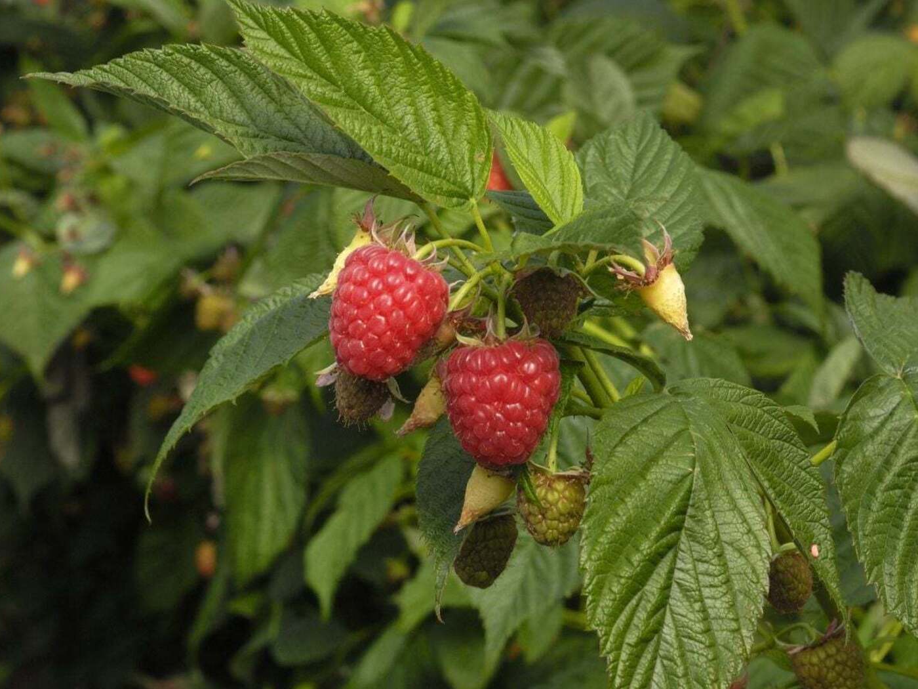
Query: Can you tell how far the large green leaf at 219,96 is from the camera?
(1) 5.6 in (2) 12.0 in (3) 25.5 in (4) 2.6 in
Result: 2
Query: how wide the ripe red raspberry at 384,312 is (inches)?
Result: 0.7 in
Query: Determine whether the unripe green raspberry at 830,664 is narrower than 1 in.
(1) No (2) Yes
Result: 2
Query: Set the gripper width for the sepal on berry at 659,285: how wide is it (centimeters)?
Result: 0.8 cm
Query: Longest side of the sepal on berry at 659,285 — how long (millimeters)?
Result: 19 mm
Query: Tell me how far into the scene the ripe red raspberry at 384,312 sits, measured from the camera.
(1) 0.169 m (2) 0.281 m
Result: 2
